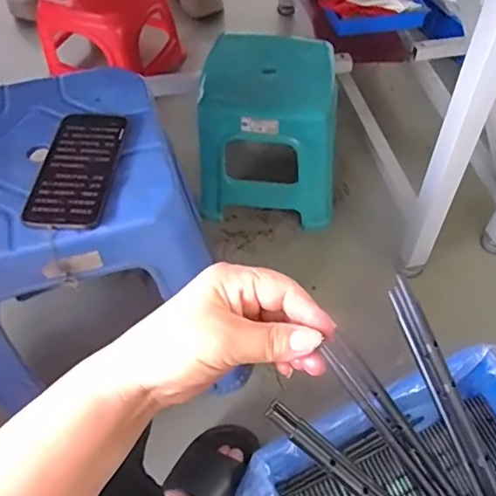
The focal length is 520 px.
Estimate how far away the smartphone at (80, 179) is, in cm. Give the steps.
Edges: (92, 113), (55, 229)
Actual size across the view ≈ 13.3 cm
Apparent size = √((92 - 55)² + (229 - 113)²) = 122 px
Depth = focal length × actual size / apparent size = 520 × 13.3 / 122 = 56.7 cm
